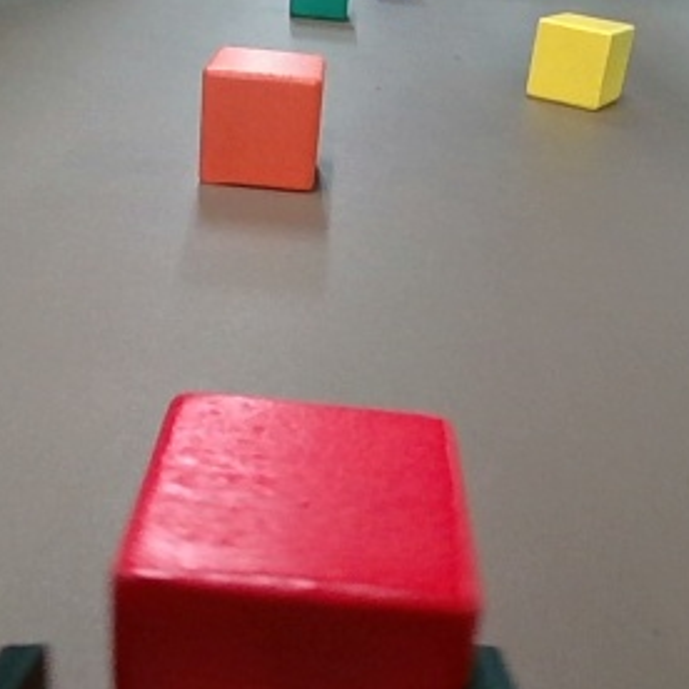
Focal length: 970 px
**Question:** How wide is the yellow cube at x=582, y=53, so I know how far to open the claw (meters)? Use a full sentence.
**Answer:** The yellow cube at x=582, y=53 measures 0.058 meters across.

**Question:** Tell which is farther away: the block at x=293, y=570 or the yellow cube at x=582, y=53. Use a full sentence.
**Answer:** In terms of distance to the camera, between the block at x=293, y=570 and the yellow cube at x=582, y=53 the larger belongs to the yellow cube.

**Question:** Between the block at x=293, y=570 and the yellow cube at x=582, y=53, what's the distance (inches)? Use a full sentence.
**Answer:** The vector from the block at x=293, y=570 to the yellow cube at x=582, y=53 has a length of 21.1 inches.

